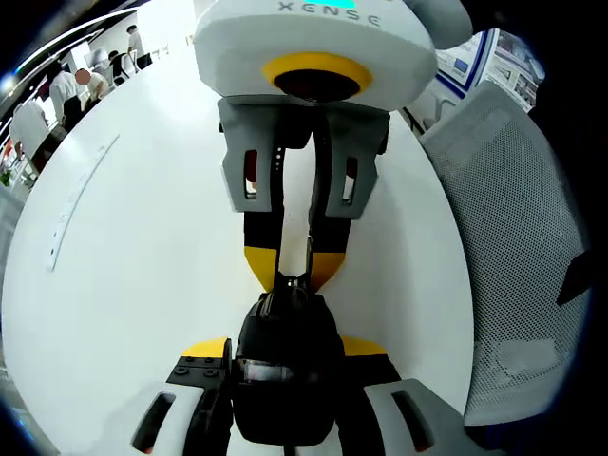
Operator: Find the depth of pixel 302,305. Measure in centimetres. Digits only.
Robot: 8.9
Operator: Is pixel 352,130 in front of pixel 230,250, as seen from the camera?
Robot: yes
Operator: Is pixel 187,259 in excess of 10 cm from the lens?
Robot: yes
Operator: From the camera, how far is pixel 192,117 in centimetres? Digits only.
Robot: 26.5
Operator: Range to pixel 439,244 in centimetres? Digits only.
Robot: 18.3
